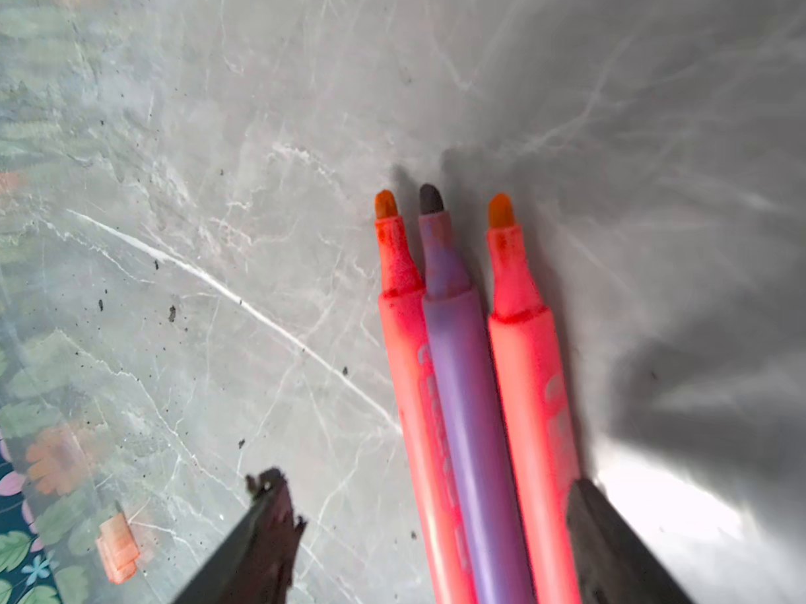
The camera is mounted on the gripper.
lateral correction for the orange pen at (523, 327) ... Right by 2.3 centimetres.
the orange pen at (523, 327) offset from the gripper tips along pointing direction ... 2.1 centimetres.
